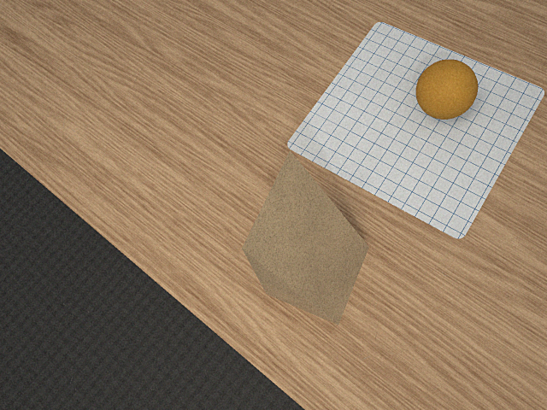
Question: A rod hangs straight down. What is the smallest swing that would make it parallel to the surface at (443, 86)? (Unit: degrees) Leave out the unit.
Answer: 55

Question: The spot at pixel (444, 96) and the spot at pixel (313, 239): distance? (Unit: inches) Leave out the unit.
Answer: 9.9

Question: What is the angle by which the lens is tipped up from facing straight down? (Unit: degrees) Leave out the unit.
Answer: 24

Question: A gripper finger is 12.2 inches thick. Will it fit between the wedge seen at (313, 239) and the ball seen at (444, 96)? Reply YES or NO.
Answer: NO

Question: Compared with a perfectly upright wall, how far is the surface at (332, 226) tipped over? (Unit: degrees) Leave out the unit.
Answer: 27

